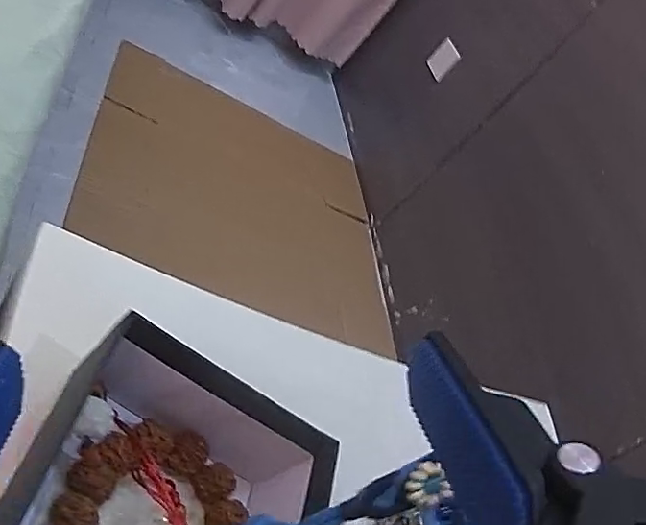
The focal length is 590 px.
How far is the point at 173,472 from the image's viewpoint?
24.2 cm

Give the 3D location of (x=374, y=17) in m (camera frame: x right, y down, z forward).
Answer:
(0.176, -0.730, 1.681)

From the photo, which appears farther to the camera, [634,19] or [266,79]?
[266,79]

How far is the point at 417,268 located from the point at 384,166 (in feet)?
1.111

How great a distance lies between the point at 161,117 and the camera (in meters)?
1.179

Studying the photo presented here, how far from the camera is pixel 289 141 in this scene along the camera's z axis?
4.789 ft

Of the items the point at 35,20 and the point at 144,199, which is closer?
the point at 35,20

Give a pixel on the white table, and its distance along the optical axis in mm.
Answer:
[218,322], 327 mm

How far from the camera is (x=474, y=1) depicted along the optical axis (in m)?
1.386

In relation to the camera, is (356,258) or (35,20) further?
(356,258)

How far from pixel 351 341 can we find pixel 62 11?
0.866 metres

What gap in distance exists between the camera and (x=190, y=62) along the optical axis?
1387 mm

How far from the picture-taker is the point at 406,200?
4.501ft

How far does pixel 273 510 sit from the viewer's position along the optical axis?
0.801 ft

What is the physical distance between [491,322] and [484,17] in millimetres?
755

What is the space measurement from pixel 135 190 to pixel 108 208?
0.080 metres

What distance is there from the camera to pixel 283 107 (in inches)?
60.68

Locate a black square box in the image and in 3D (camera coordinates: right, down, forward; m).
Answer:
(295, 494), at (-0.009, 0.100, 0.240)

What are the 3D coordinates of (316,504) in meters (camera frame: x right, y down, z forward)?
(0.000, 0.099, 0.229)
